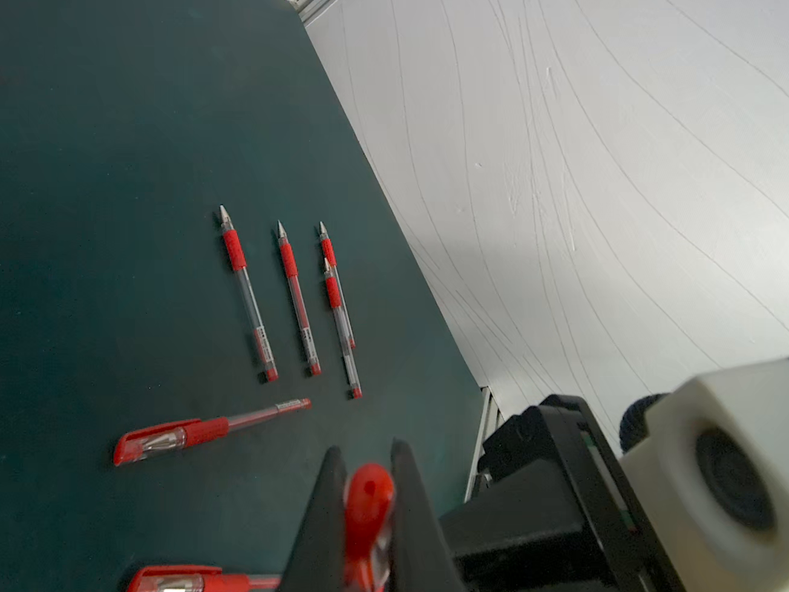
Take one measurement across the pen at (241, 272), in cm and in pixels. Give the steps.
Real size ≈ 13.4 cm
Edge pixels: (221, 205), (274, 380)
Apparent size = √((274 − 221)² + (380 − 205)²) = 183 px
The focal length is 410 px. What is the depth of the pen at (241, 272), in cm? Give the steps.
Depth = focal length × real size ÷ apparent size = 410 × 13.4 ÷ 183 = 30.0 cm
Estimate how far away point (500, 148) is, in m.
0.664
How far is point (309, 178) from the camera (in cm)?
48.7
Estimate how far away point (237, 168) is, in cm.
37.6
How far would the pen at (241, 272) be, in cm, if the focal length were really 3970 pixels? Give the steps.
Depth = focal length × real size ÷ apparent size = 3970 × 13.4 ÷ 183 = 290.7 cm
